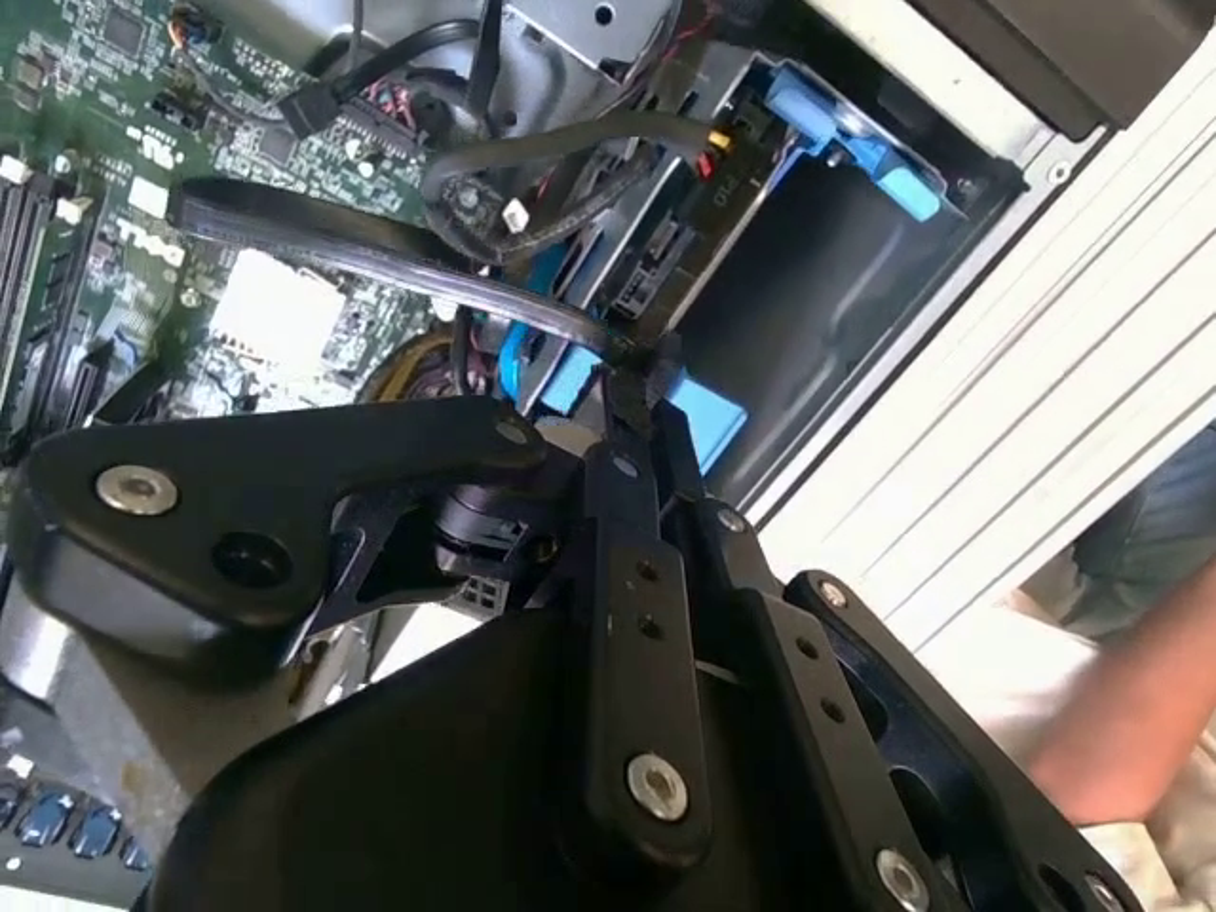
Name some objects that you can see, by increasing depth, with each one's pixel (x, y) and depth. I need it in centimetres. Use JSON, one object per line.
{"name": "black cable", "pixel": [688, 137], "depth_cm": 16.7}
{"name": "black cable", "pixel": [485, 71], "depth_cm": 21.4}
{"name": "black cable", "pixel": [462, 325], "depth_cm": 25.4}
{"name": "black cable", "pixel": [403, 52], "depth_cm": 26.7}
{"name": "green circuit board", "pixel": [95, 97], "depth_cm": 27.5}

